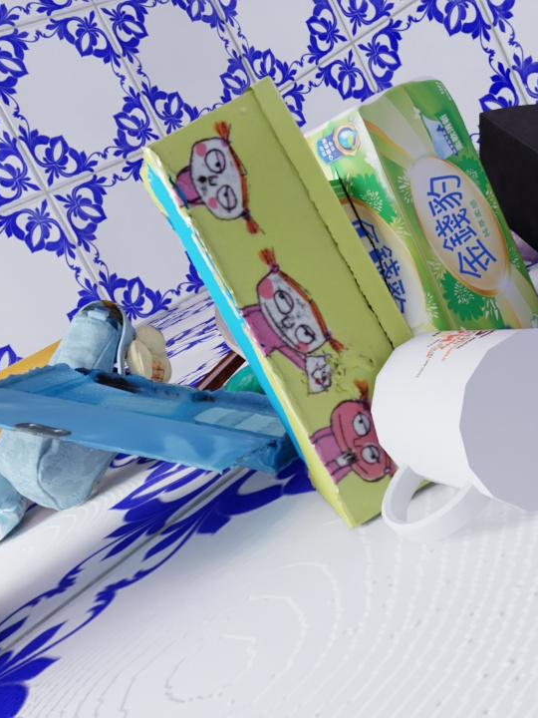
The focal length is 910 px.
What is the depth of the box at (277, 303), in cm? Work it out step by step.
Endpoints: (166, 134), (377, 516)
Physical span ~ 23.8 cm
Apparent span = sqrt((377 - 166)**2 + (516 - 134)**2) = 436 px
Depth = focal length * physical span / apparent span = 910 * 23.8 / 436 = 49.7 cm
